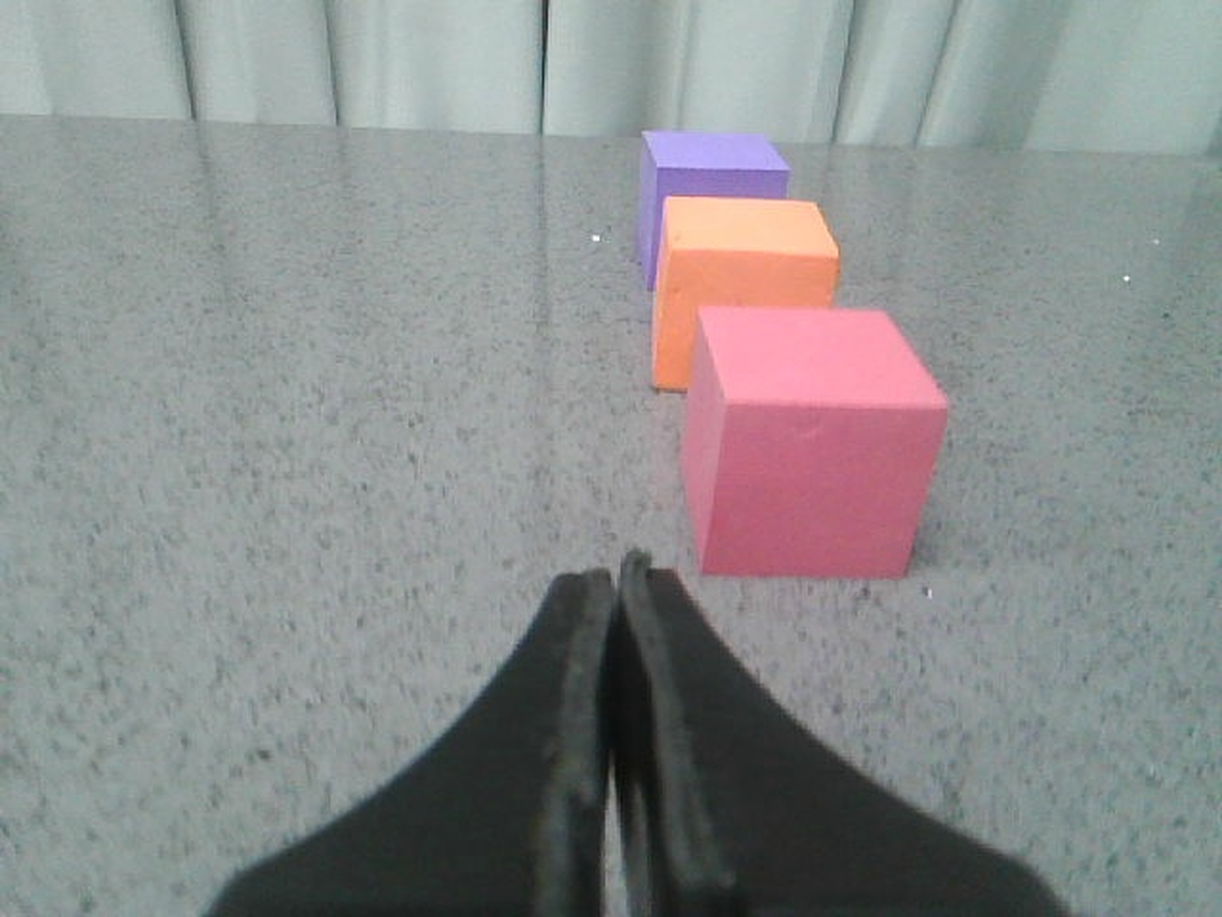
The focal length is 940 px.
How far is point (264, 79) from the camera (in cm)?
62.1
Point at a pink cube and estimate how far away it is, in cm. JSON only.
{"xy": [816, 411], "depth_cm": 24.4}
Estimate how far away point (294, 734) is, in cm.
22.0
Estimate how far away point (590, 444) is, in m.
0.330
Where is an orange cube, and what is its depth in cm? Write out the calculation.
Location: (732, 249)
Edge pixels: (655, 293), (831, 293)
Apparent size = 831 - 655 = 176 px
True size: about 6.2 cm
Depth = focal length * true size / apparent size = 940 * 6.2 / 176 = 33.1 cm
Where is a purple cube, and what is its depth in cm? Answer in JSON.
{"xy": [684, 163], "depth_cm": 41.5}
